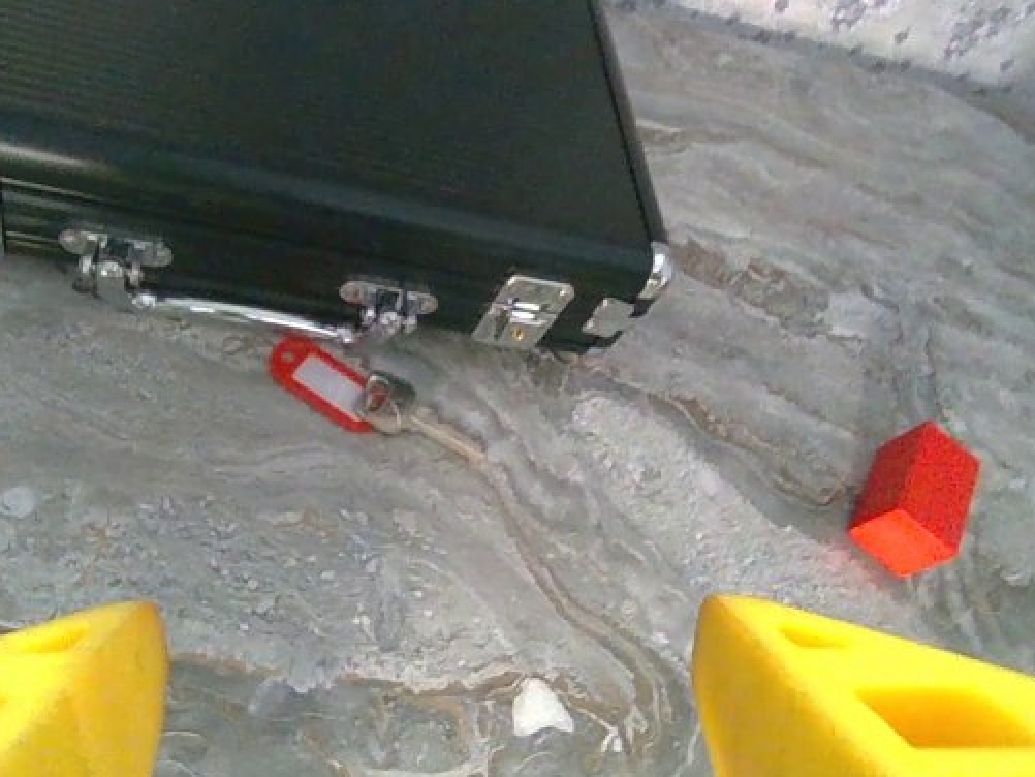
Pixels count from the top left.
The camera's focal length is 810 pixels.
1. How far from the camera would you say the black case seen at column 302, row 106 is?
28.4 centimeters
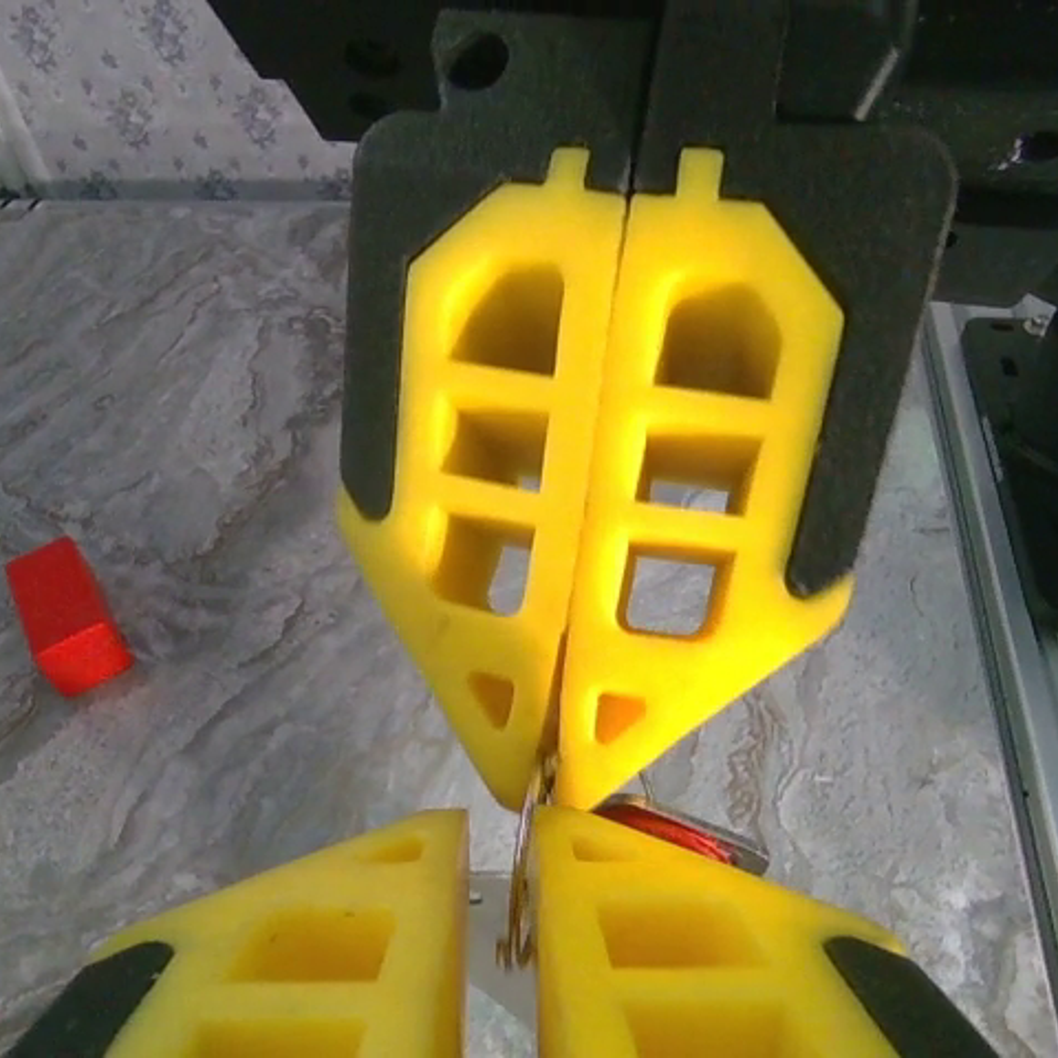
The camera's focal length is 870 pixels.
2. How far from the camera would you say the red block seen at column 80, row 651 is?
33.8 centimeters
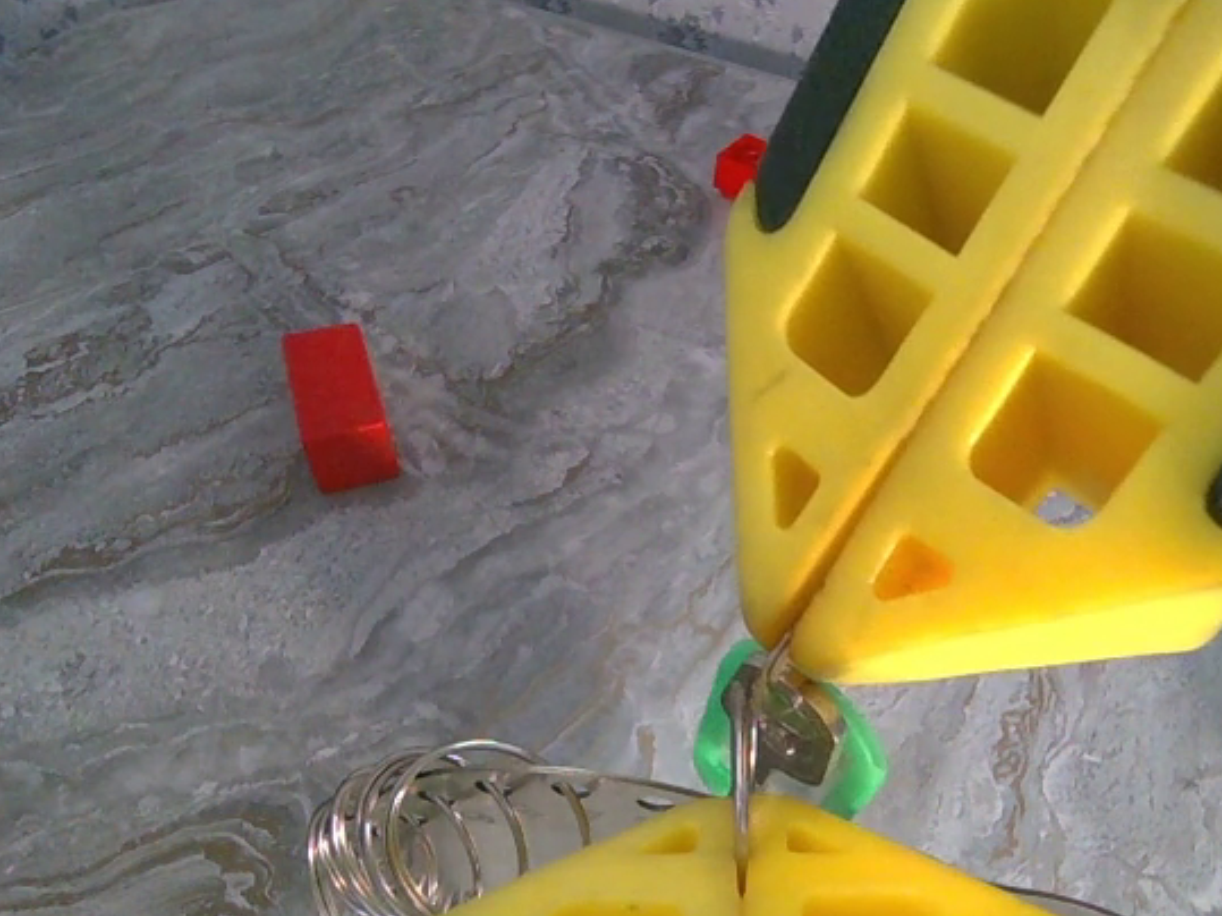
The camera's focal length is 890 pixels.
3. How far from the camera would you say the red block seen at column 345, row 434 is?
31.6 centimeters
